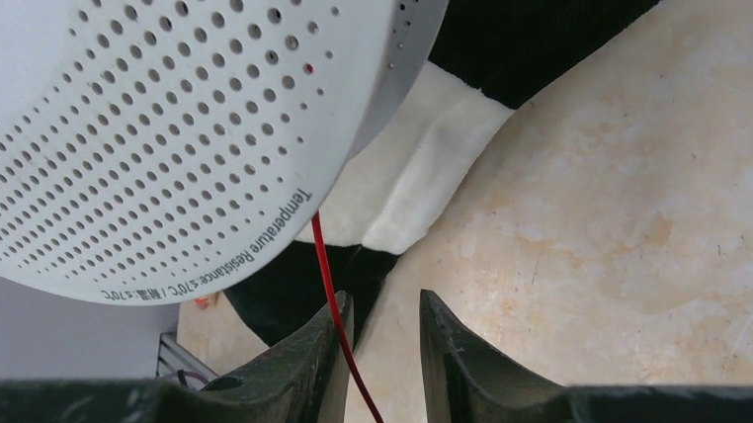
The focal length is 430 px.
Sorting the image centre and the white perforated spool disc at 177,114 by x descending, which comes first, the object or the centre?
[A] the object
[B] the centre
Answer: B
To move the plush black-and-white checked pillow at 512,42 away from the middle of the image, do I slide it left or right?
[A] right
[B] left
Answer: A
